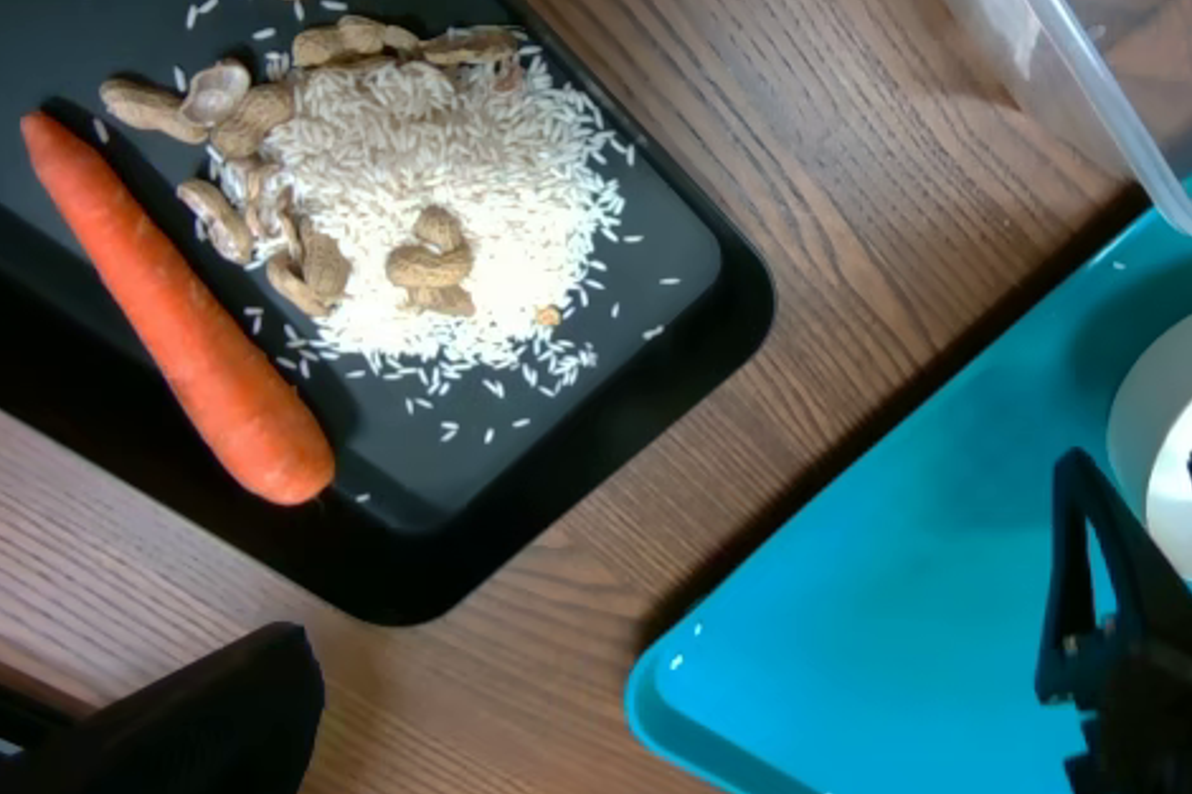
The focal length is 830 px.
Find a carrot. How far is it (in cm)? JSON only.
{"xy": [257, 424], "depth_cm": 25.9}
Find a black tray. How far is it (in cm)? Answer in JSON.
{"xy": [432, 511], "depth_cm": 31.6}
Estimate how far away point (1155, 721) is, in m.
0.085
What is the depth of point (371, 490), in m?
0.308
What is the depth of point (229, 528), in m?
0.273
